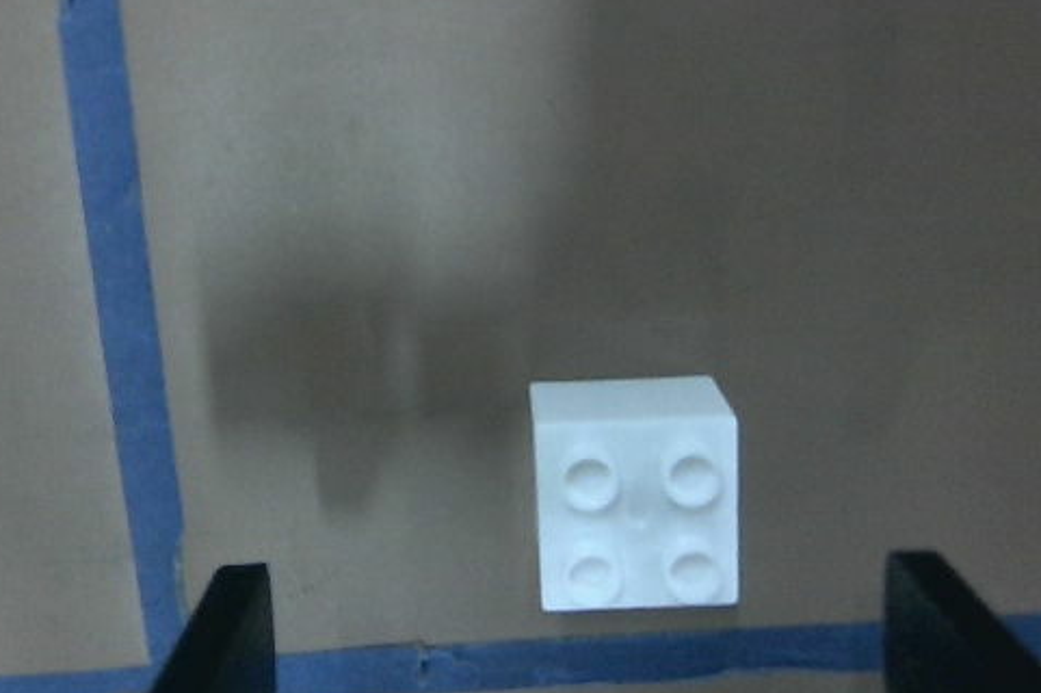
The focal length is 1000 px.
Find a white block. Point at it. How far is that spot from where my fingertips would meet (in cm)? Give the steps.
Where the fingertips would meet: at (570, 580), depth ≈ 16.0 cm
White block: at (633, 453), depth ≈ 15.9 cm
Forward = object depth - fingertip depth = 15.9 - 16.0 = -0.1 cm
Right of the fingertips ≈ 1.0 cm
Down from the fingertips ≈ -2.1 cm
Distance = √(forward² + right² + down²) = √((-0.1)² + 1.0² + (-2.1)²) = 2.3 cm
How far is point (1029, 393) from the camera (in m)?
0.18
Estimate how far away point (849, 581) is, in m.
0.18
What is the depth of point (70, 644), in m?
0.18
